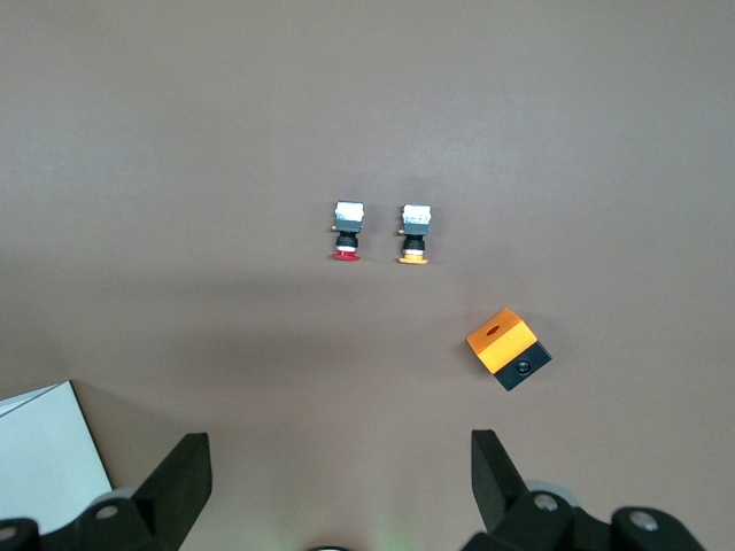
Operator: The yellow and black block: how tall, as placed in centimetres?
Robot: ~7.7 cm
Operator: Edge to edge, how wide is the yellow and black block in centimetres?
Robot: ~7.2 cm
